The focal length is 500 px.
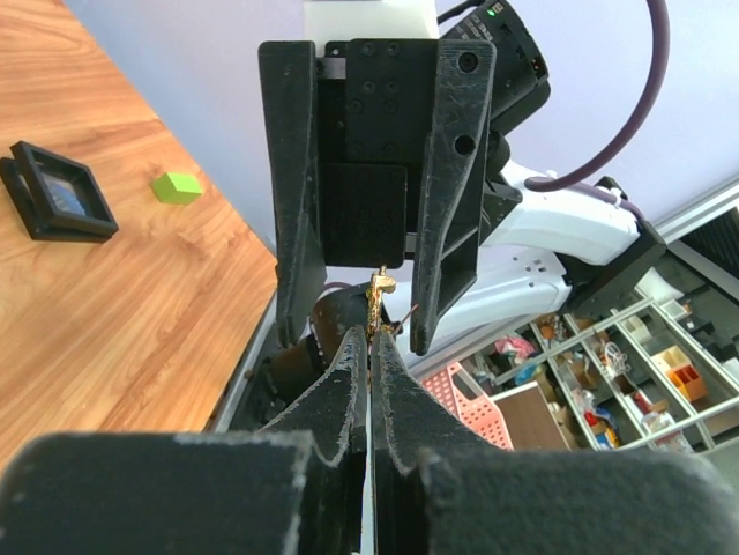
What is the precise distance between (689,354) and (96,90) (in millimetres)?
4982

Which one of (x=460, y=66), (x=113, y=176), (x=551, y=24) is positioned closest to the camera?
(x=460, y=66)

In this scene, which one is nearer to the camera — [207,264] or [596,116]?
[207,264]

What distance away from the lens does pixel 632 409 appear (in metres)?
4.16

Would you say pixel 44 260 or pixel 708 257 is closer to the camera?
pixel 44 260

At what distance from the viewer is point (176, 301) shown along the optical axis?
475 millimetres

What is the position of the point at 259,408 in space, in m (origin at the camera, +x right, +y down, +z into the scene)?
(-0.106, 0.126, 0.479)

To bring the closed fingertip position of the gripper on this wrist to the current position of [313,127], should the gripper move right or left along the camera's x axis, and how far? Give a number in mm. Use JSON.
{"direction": "left", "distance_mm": 22}

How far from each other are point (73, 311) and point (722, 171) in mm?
823

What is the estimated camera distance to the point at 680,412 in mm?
4070

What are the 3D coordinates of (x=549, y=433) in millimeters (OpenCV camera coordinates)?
(1162, 1006, 3198)

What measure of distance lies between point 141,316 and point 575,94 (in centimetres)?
60.4

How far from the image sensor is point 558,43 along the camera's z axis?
646 millimetres

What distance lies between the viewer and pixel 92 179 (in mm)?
440

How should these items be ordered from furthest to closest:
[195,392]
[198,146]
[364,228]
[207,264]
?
[198,146]
[207,264]
[195,392]
[364,228]

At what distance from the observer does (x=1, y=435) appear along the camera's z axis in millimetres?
278

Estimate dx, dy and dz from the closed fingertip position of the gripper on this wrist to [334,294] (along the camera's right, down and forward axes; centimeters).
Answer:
(-3.5, -0.2, 35.1)

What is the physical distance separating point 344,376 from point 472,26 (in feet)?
0.78

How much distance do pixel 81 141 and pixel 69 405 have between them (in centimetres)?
28.1

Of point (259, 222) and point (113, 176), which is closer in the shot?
point (113, 176)

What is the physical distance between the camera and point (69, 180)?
0.42 meters

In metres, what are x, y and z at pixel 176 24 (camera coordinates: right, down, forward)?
(-0.255, -0.333, 0.659)

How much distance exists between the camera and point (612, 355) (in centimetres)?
459.7

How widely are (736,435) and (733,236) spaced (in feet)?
5.66

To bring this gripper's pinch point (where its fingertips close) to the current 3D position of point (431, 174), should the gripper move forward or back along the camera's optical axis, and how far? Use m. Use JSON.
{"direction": "forward", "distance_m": 0.039}

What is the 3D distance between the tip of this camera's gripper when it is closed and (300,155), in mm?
82

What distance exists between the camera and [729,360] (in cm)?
424.3
